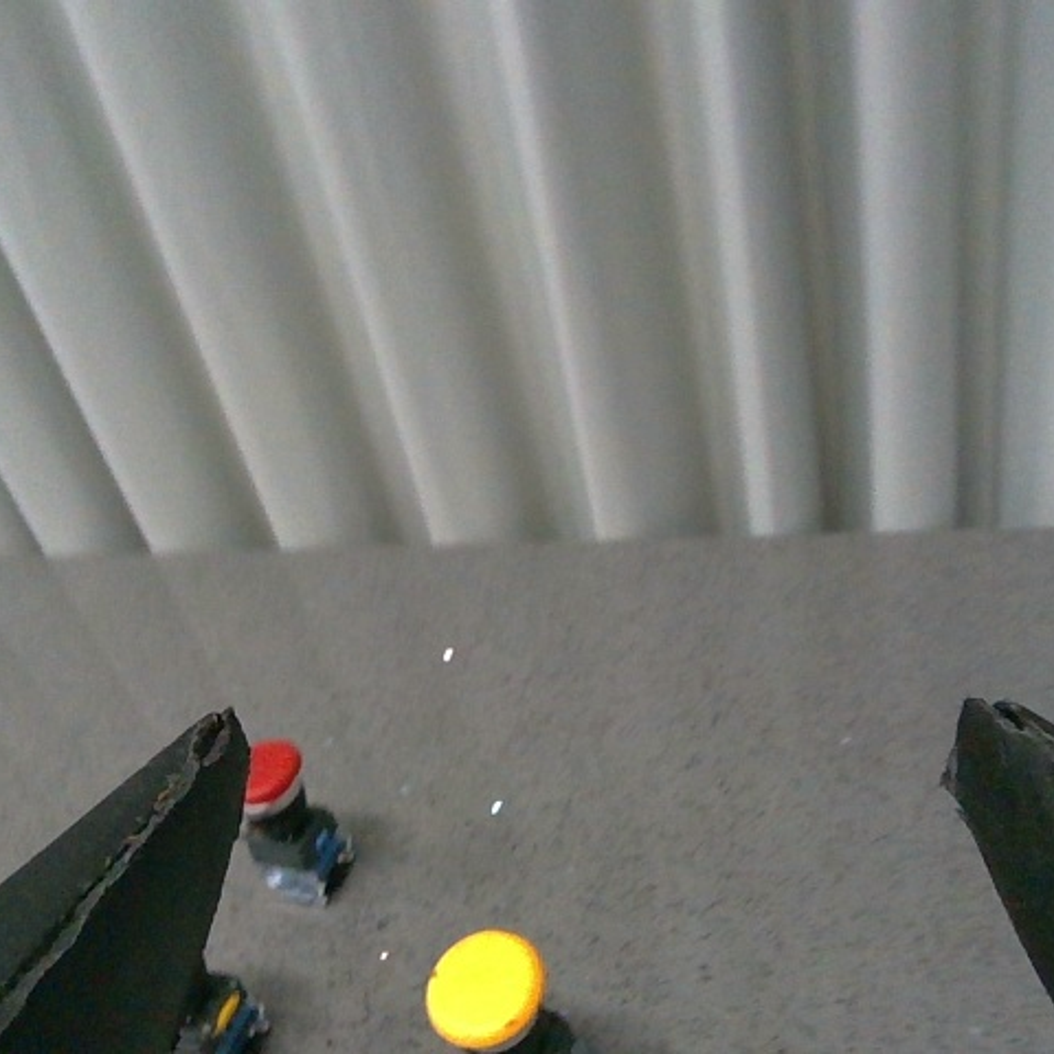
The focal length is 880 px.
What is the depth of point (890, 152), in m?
0.481
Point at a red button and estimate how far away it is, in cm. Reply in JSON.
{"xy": [273, 769], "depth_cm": 39.5}
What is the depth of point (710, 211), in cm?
54.5
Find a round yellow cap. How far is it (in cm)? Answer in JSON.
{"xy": [488, 978], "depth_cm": 27.8}
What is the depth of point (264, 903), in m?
0.426
